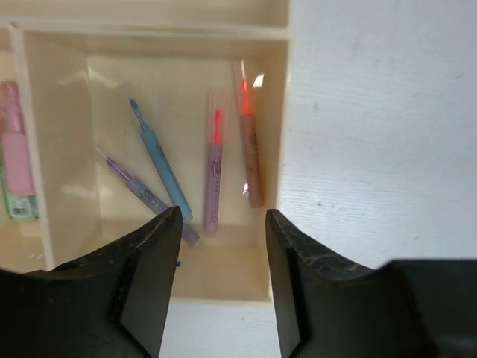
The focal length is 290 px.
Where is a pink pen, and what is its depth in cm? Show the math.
Position in the image: (216, 97)
Edges: (212, 233), (218, 92)
Apparent size = sqrt((218 - 212)^2 + (233 - 92)^2) = 141 px
True size: about 11.8 cm
Distance from the camera = focal length * true size / apparent size = 290 * 11.8 / 141 = 24.3 cm
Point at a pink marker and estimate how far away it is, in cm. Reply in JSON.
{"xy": [19, 180], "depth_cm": 22.3}
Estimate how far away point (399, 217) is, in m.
0.25
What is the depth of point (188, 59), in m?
0.22
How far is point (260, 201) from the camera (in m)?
0.24
